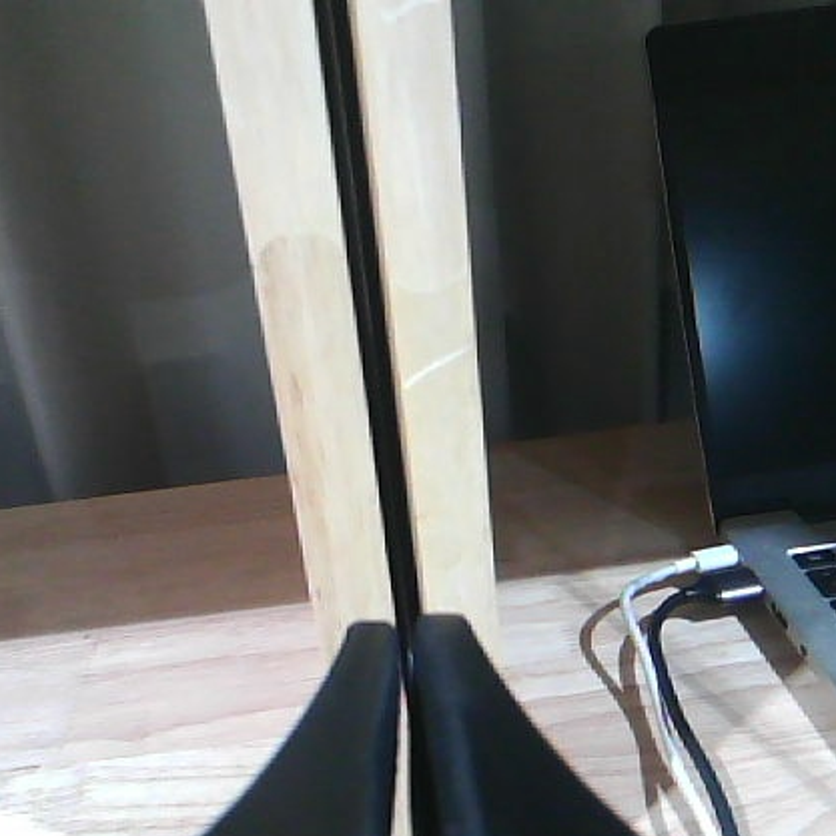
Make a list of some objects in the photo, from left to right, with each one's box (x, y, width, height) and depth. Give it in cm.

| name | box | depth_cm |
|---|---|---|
| light wooden board | [206, 0, 187, 652] | 17.9 |
| light wooden board | [351, 0, 148, 650] | 18.5 |

